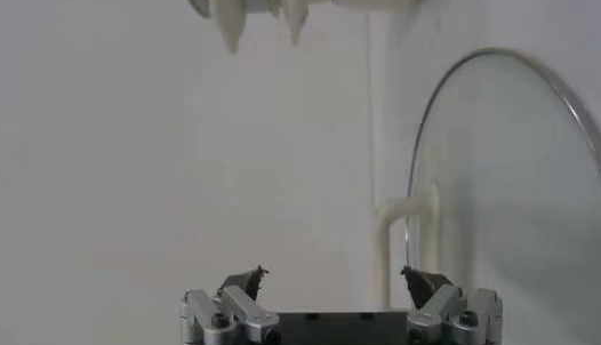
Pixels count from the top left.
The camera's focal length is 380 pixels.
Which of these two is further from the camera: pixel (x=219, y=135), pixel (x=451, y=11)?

Pixel (x=219, y=135)

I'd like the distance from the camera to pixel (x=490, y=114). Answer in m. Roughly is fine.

0.24 metres

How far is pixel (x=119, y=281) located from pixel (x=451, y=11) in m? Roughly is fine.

0.62 metres

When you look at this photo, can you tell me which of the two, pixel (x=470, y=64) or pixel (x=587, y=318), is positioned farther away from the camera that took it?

Pixel (x=470, y=64)

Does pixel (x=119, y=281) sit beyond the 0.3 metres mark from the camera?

Yes

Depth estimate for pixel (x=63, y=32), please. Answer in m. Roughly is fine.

0.61 metres

